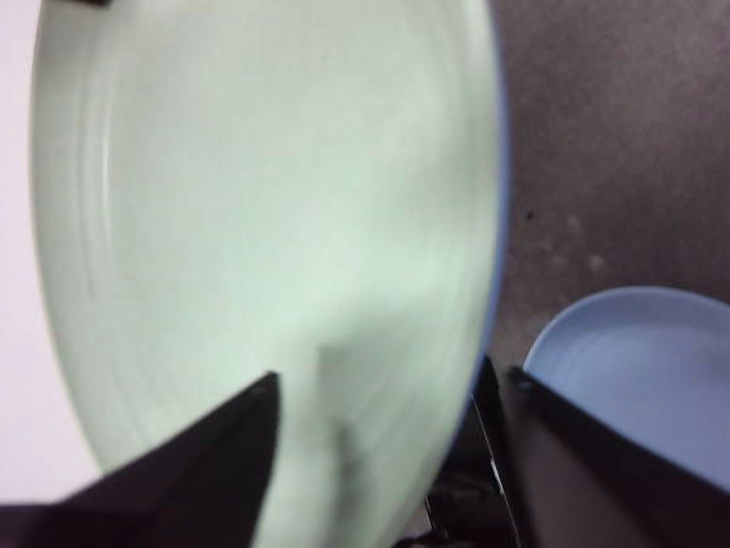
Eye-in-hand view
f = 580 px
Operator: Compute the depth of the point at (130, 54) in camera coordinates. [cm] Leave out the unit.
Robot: 18.6
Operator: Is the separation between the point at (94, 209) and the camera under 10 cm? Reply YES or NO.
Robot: NO.
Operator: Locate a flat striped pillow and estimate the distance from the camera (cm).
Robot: Not in this picture.
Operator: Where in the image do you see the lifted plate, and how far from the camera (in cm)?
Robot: (267, 218), 16.6 cm
